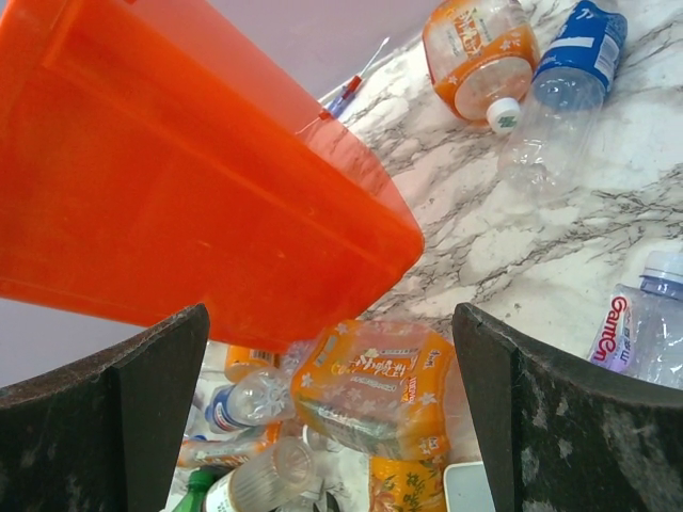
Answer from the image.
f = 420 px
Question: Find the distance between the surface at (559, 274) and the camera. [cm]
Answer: That's 35 centimetres.

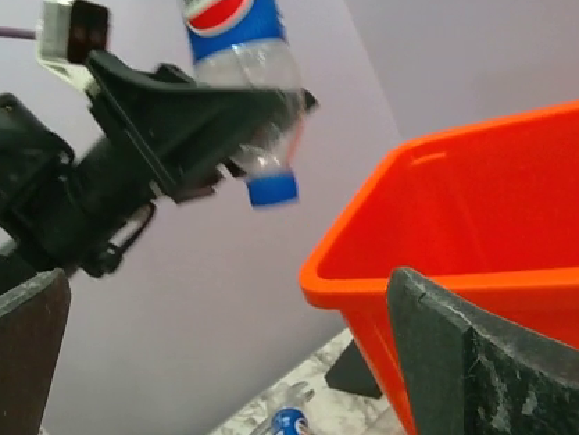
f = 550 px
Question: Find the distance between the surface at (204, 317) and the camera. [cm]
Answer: That's 95 centimetres.

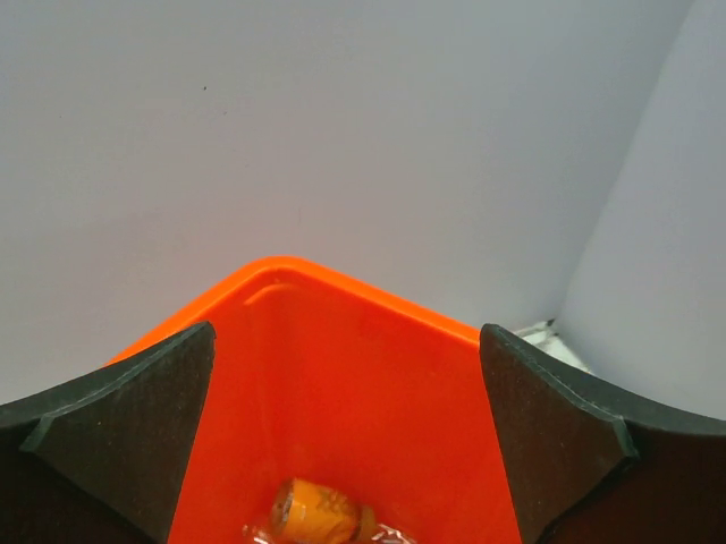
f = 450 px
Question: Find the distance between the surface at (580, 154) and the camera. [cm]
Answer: That's 67 centimetres.

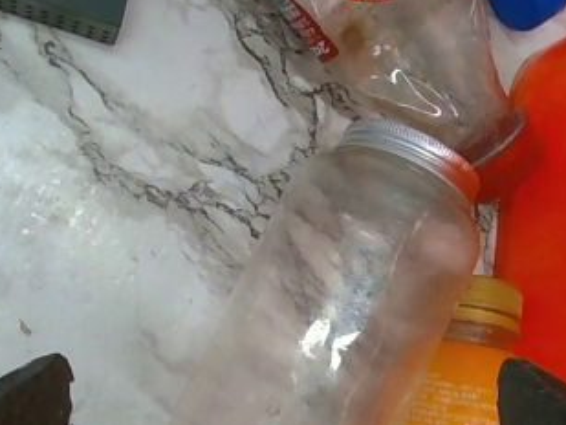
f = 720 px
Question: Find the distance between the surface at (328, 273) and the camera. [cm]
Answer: That's 23 centimetres.

